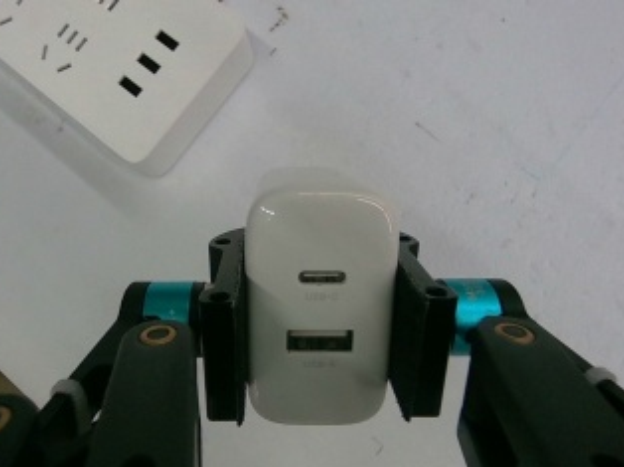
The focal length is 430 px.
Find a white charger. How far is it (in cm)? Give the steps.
Pixel: (320, 237)
Opposite edges: (249, 296), (392, 296)
Size in pixels = 392 - 249 = 143 px
Real size ≈ 3.0 cm
Depth = focal length × real size / size in pixels = 430 × 3.0 / 143 = 9.0 cm
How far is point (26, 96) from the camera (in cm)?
24.2
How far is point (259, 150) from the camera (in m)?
0.23
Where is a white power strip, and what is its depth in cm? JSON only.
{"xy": [136, 64], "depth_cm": 20.5}
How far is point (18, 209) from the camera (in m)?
0.24
